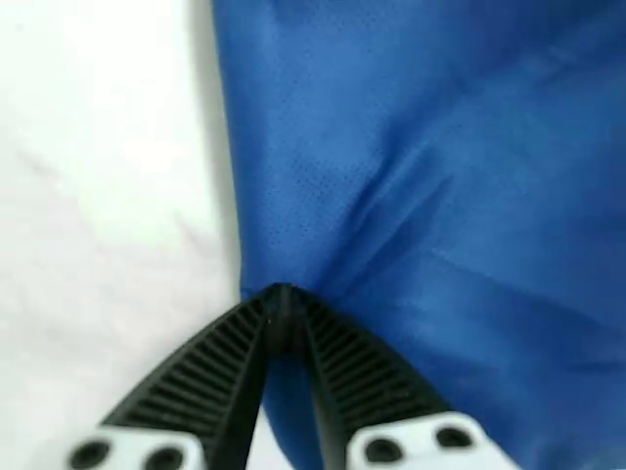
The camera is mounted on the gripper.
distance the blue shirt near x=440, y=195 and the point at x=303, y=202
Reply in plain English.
Roughly 3.9 cm in a straight line.
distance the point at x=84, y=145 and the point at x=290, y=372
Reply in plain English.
Roughly 8.5 cm in a straight line.
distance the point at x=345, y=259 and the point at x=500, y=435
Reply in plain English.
Roughly 7.2 cm in a straight line.
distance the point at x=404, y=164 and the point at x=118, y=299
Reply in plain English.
Roughly 9.0 cm in a straight line.
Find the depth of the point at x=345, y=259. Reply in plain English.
Roughly 12.7 cm.
